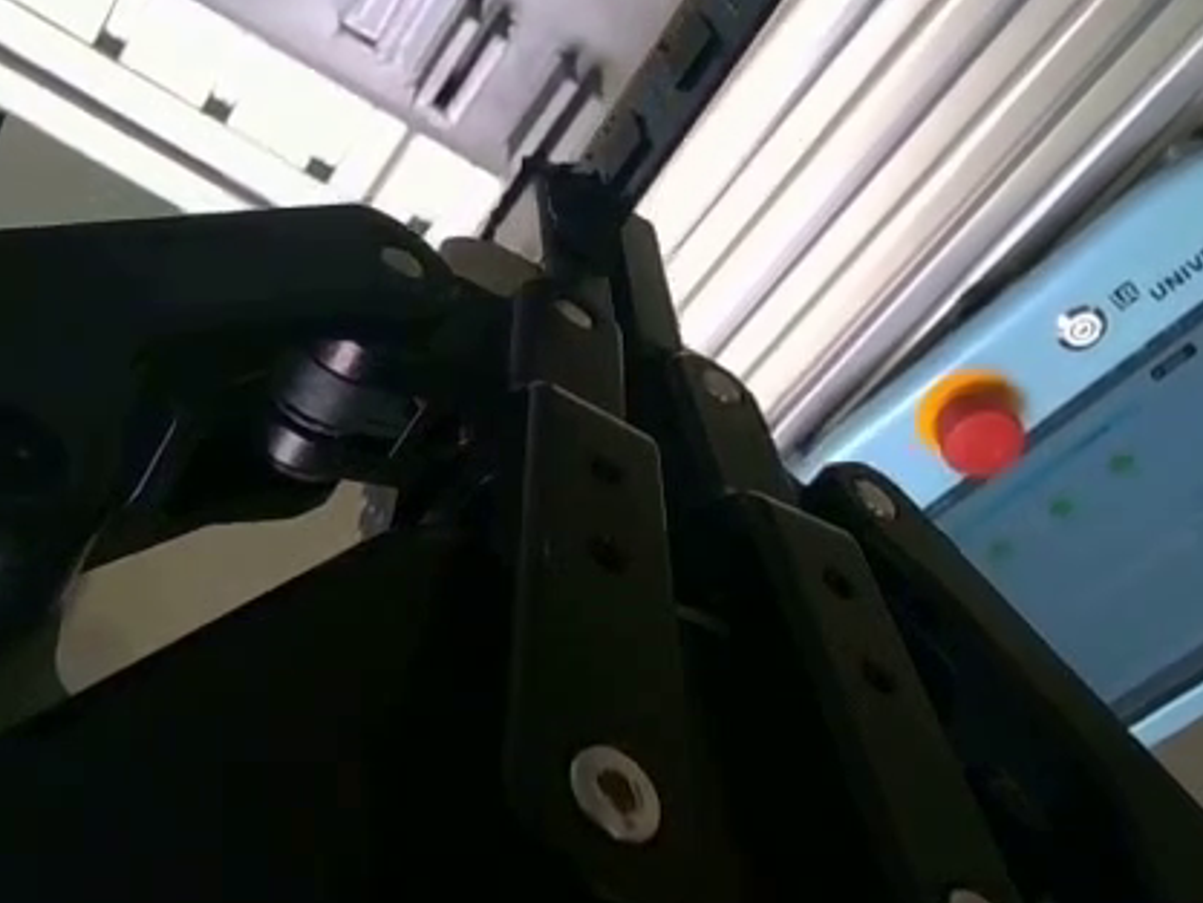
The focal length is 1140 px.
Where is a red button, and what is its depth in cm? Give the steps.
Pixel: (979, 428)
Edge pixels: (938, 448), (1020, 420)
Size in the image = √((1020 − 938)² + (448 − 420)²) = 87 px
True size ≈ 2.9 cm
Distance from the camera = focal length × true size ÷ size in the image = 1140 × 2.9 ÷ 87 = 38.0 cm
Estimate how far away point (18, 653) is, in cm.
6.9
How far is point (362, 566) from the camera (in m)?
0.082
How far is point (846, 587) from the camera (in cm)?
9.2
